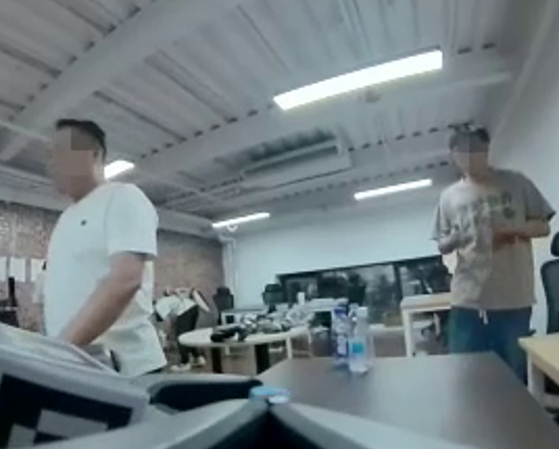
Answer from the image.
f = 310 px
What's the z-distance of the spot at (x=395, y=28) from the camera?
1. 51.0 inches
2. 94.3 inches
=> 2.
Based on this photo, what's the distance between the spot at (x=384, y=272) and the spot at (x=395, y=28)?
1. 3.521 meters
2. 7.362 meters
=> 1.
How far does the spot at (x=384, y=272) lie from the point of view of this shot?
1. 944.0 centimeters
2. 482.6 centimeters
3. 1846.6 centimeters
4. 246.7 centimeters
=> 2.
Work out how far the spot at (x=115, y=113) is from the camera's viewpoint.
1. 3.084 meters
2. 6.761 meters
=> 1.
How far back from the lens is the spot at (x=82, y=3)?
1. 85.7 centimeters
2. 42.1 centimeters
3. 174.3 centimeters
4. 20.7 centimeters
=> 3.
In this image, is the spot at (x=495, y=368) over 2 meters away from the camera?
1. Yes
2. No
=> 2.
